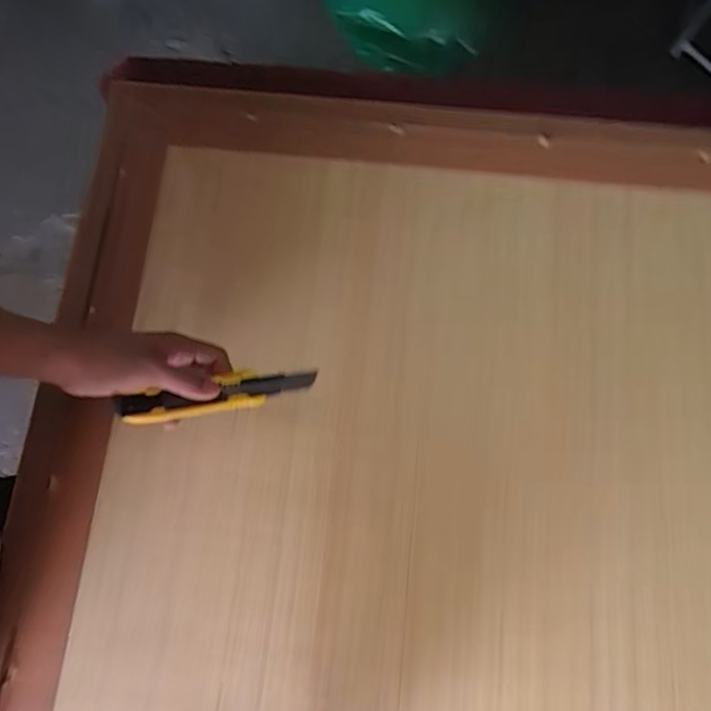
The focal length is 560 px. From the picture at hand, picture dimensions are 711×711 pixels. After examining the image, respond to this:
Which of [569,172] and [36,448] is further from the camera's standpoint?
[569,172]

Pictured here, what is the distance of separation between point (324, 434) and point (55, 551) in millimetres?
281

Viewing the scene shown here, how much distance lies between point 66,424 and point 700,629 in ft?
2.063

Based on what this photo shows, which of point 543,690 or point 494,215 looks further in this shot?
point 494,215

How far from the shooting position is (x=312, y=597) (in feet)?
1.719

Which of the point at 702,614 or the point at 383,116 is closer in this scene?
the point at 702,614

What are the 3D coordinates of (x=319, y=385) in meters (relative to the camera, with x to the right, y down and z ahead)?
(-0.036, 0.030, 0.561)

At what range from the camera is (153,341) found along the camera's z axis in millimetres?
459

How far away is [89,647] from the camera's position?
48.9 centimetres

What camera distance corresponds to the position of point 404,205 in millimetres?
614

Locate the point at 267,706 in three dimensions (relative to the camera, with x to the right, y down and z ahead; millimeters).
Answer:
(-76, 306, 487)

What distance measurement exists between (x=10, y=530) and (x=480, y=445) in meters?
0.455

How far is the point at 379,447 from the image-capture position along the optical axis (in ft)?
1.785

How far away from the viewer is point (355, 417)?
1.805ft

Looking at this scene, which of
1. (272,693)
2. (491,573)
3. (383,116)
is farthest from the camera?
(383,116)

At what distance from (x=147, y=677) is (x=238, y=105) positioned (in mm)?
573

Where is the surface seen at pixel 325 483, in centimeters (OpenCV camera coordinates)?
(-2.9, 12.4, 54.2)

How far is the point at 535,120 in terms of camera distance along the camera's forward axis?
624 millimetres

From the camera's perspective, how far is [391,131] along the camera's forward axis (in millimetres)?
615

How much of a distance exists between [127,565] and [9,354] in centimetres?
21.5

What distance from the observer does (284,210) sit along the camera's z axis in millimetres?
615

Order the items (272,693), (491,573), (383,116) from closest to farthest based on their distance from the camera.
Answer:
(272,693), (491,573), (383,116)

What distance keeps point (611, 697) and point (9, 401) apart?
131.2 centimetres
